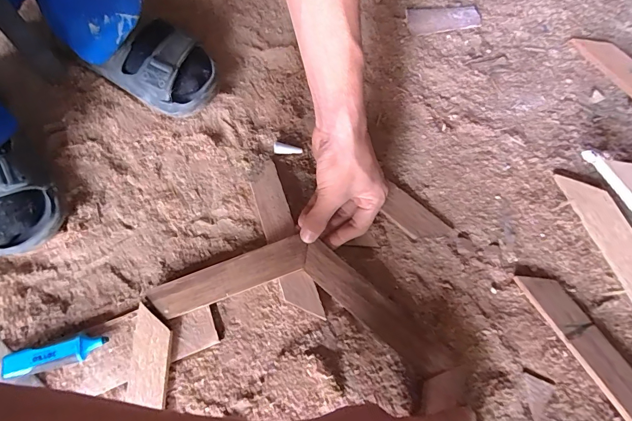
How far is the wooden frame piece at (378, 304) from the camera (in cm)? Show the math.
Opposite edges: (307, 249), (444, 371)
Real size ≈ 18.7 cm
Size in the image = √((444 − 307)² + (371 − 249)²) = 183 px
Focal length ≈ 380 px
Depth = focal length × real size / size in the image = 380 × 18.7 / 183 = 38.8 cm
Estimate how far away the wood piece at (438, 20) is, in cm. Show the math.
Opposite edges: (406, 22), (481, 18)
Real size ≈ 11.0 cm
Size in the image = √((481 − 406)² + (22 − 18)²) = 75 px
Depth = focal length × real size / size in the image = 380 × 11.0 / 75 = 55.7 cm
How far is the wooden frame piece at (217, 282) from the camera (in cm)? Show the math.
Opposite edges: (152, 307), (306, 248)
Real size ≈ 17.5 cm
Size in the image = √((306 − 152)² + (307 − 248)²) = 165 px
Depth = focal length × real size / size in the image = 380 × 17.5 / 165 = 40.3 cm
